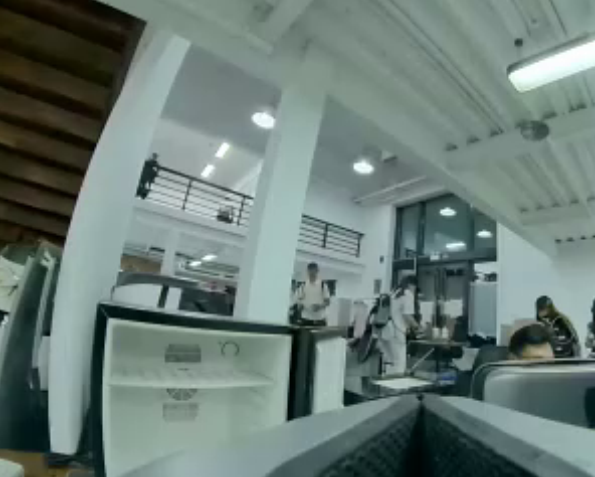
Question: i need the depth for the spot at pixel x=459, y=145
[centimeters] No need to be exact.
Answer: 254 cm

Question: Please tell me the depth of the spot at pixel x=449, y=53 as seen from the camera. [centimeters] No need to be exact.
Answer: 162 cm

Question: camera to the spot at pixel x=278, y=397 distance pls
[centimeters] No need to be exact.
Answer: 71 cm

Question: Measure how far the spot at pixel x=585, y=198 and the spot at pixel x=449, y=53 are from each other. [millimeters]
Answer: 2694 mm

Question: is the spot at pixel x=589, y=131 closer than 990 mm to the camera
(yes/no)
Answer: No

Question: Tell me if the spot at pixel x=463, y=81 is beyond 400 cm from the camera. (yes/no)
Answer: No

